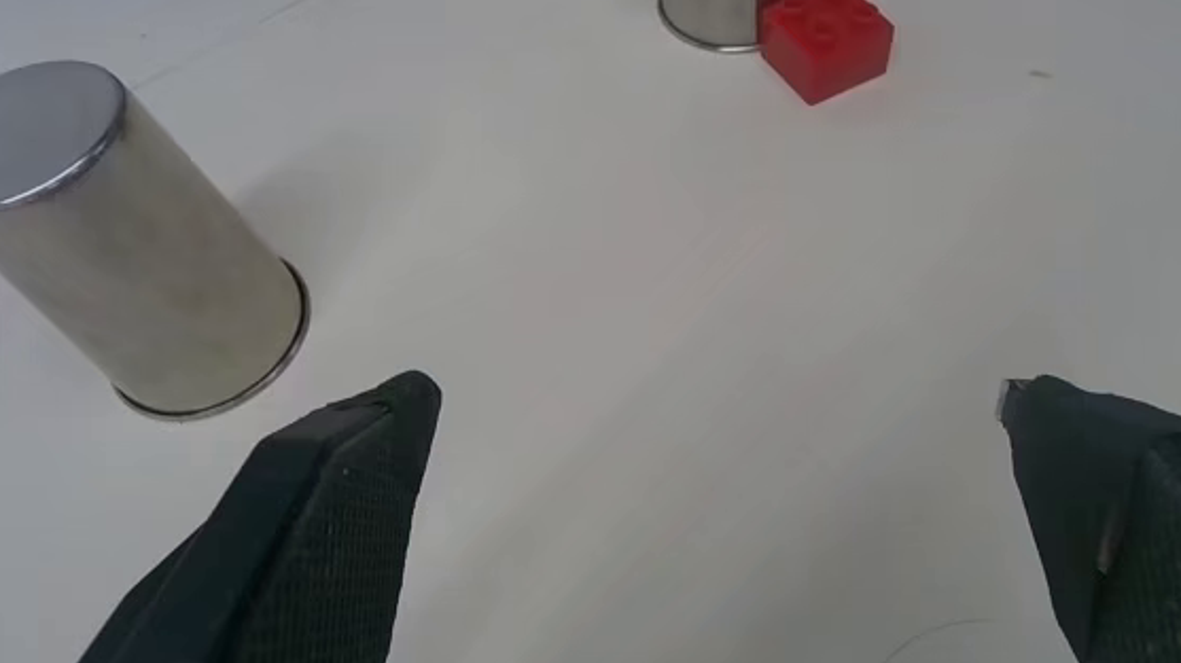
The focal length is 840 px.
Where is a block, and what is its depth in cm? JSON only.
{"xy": [825, 39], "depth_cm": 27.2}
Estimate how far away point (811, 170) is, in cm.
26.2
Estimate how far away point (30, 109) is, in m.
0.190
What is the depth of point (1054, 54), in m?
0.278
